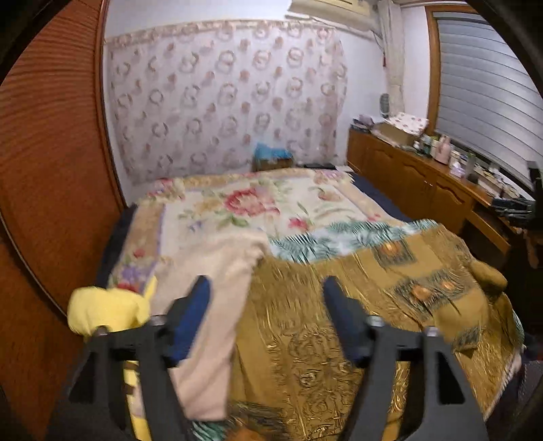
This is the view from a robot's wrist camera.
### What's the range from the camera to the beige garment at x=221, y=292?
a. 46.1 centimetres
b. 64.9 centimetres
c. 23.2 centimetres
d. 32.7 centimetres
c

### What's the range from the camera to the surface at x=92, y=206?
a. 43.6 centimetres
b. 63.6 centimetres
b

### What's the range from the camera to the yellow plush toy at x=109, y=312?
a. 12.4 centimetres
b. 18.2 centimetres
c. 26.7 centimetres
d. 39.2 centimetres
c

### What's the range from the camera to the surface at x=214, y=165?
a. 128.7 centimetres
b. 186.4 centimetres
b

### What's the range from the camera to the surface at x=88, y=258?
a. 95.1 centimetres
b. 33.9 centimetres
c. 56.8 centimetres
c

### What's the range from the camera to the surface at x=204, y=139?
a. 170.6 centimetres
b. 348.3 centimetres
a

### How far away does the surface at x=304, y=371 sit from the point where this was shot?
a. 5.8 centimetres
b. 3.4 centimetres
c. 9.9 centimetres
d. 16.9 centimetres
d

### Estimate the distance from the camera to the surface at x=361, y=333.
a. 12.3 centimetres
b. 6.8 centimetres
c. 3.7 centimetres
b

